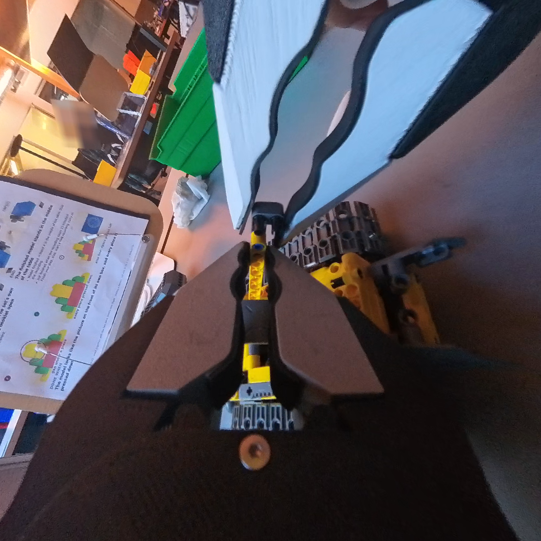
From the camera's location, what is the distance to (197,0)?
268.7cm

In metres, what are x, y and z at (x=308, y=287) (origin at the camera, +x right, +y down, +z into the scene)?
(0.014, 0.006, 0.100)

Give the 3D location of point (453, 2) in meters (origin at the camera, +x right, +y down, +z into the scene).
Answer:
(0.047, -0.069, 0.069)

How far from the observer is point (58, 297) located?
363 mm

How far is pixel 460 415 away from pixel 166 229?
23.20 inches

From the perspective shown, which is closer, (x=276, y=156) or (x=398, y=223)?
(x=398, y=223)

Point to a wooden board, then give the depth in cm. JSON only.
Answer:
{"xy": [147, 212], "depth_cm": 42.7}

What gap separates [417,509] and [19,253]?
0.510m

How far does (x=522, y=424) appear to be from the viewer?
115mm

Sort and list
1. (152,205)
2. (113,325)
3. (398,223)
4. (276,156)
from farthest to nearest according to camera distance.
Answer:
(152,205) → (113,325) → (276,156) → (398,223)

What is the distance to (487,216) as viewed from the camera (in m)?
0.149

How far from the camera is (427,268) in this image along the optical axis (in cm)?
16.2

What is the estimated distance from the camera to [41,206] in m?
0.383

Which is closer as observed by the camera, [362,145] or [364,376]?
[364,376]

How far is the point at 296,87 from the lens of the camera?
0.350 meters

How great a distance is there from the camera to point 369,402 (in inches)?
2.51

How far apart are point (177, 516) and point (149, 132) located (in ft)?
8.021

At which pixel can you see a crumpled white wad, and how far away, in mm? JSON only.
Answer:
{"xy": [189, 199], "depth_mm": 457}

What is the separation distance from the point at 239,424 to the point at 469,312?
0.467ft
